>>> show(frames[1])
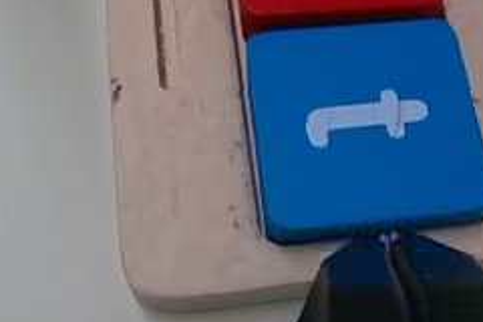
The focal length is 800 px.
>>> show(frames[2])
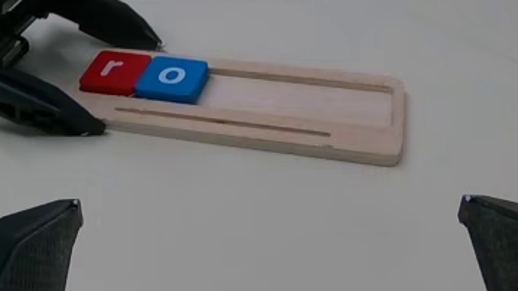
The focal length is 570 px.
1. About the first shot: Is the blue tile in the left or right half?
right
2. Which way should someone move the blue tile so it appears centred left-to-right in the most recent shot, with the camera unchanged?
right
